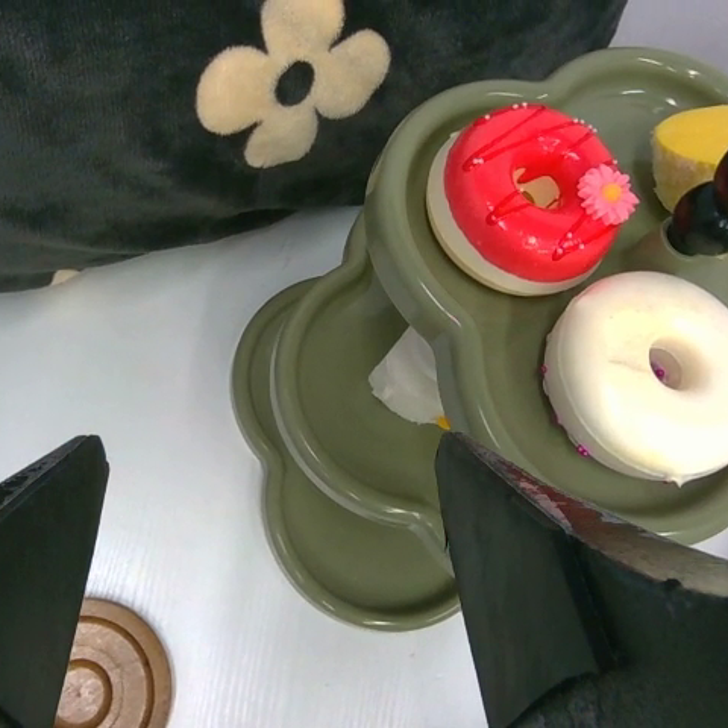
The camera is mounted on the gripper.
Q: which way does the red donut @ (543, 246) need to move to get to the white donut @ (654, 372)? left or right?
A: Right
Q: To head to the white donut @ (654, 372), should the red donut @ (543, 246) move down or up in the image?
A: Down
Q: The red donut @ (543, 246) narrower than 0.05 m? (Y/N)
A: N
